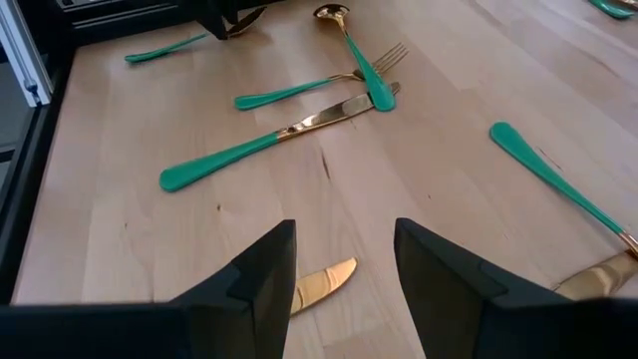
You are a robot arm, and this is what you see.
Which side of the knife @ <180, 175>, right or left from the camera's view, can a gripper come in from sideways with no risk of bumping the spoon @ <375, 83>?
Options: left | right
left
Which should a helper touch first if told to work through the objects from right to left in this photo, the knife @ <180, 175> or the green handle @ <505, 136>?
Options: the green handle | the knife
the green handle
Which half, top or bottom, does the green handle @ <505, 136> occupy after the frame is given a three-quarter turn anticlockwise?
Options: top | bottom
bottom
